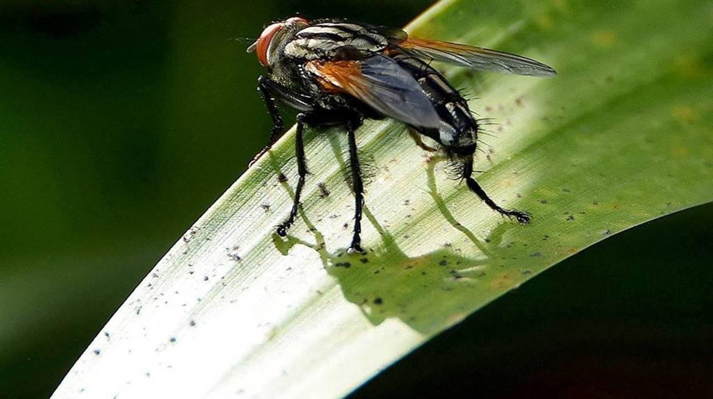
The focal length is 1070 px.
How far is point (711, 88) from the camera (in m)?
0.042
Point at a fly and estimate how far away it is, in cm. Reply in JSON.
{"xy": [373, 92], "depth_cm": 4.4}
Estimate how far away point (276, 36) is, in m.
0.051
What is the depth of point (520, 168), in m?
0.043
